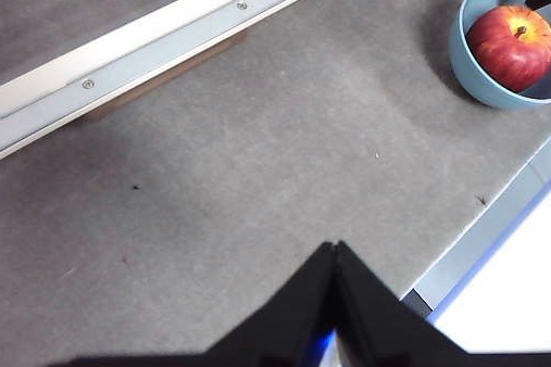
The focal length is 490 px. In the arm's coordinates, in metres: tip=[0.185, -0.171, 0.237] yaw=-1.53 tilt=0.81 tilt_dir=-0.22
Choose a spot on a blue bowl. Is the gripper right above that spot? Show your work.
Blue bowl: pixel (488, 70)
Going straight down, the gripper lands at: (244, 338)
Offset right in the picture ≈ 0.185 m
Offset up in the picture ≈ 0.212 m
Picture right, in the arm's axes = (cos(yaw), sin(yaw)) = (cos(-1.53), sin(-1.53)) = (0.041, -0.999)
Picture up, in the arm's axes = (-sin(yaw), cos(yaw)) = (0.999, 0.041)
Move = offset right * picture right + offset up * picture up = 0.185 * (0.041, -0.999) + 0.212 * (0.999, 0.041) = (0.219, -0.176) m
Target = tip + move = (0.185, -0.171) + (0.219, -0.176) = (0.404, -0.347) m
Distance to move = sqrt(0.219^2 + (-0.176)^2) = 0.281 m
Lined up (within 0.02 m)? 0.281 >= 0.02, so no
